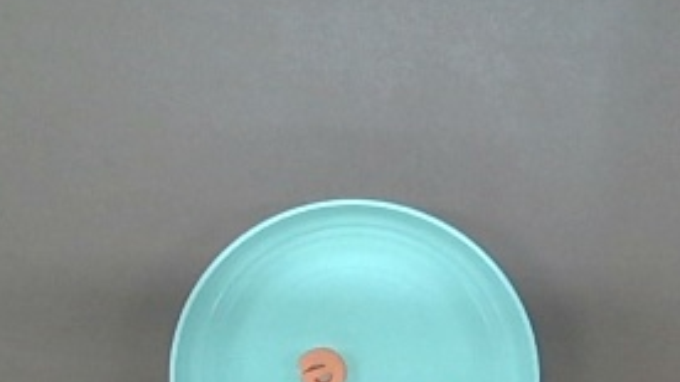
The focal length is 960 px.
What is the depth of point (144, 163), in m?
0.52
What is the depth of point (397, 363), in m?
0.53
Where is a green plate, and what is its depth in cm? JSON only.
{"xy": [373, 282], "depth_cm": 52.0}
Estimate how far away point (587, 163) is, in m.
0.51
